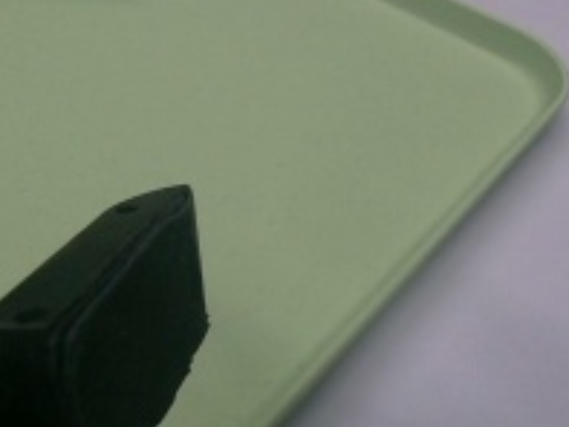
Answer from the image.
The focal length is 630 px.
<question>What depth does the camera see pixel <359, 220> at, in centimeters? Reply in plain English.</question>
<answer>The depth is 18.8 cm.</answer>
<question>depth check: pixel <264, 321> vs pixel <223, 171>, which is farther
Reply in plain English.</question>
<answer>Pixel <223, 171> sits farther back.</answer>
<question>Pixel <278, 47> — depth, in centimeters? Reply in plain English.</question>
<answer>24.5 cm, roughly.</answer>
